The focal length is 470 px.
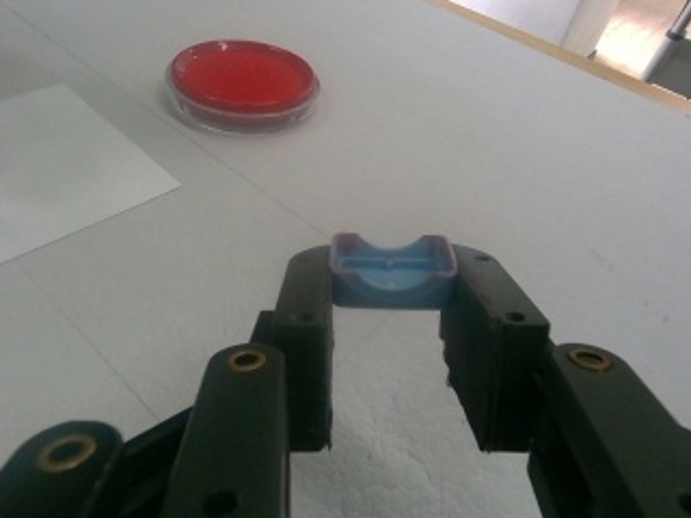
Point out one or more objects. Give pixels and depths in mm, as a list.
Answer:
- small blue cap [391,275]: 82 mm

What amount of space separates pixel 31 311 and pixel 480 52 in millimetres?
337

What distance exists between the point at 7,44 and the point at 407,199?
0.782 ft

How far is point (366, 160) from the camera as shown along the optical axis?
235mm

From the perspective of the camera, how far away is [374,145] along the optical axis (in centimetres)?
24.5

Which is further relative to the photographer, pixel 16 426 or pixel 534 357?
pixel 16 426

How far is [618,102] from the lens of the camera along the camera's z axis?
33.1cm

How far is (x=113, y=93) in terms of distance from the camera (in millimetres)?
241

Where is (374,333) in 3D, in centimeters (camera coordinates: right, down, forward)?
(1.0, 2.6, 16.3)

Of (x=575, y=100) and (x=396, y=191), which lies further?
(x=575, y=100)

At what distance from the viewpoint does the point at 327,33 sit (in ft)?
1.105

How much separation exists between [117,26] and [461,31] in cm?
25.5

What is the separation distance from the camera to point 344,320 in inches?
6.51

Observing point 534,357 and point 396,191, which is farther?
point 396,191

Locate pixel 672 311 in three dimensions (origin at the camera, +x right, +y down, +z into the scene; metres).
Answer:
(0.137, 0.022, 0.194)

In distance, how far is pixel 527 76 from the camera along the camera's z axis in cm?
33.9

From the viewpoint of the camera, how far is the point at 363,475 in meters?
0.130

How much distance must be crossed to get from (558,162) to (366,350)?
0.577 feet
